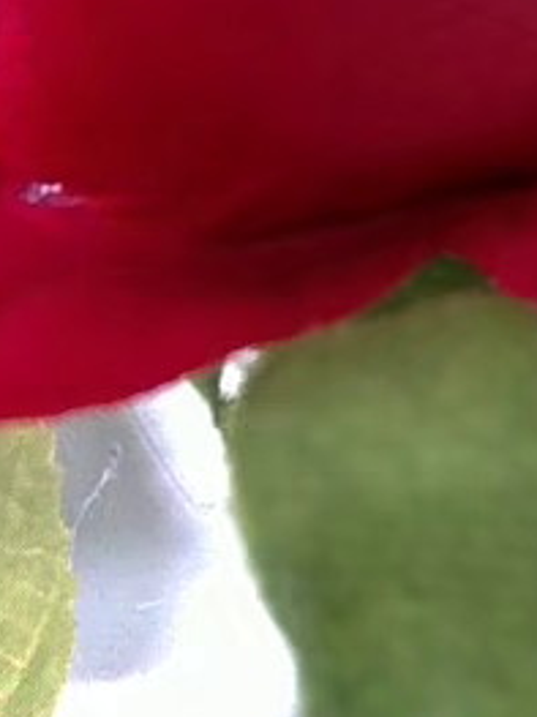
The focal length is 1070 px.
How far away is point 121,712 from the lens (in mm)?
103

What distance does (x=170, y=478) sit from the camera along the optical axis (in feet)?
0.31

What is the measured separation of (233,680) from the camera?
0.336 ft

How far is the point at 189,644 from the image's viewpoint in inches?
3.97

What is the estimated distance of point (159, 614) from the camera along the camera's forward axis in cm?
10.0

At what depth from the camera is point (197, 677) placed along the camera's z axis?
10.2 cm

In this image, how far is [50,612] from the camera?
7.7 centimetres

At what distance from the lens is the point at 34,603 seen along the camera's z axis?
76 mm

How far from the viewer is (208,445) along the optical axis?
94 millimetres
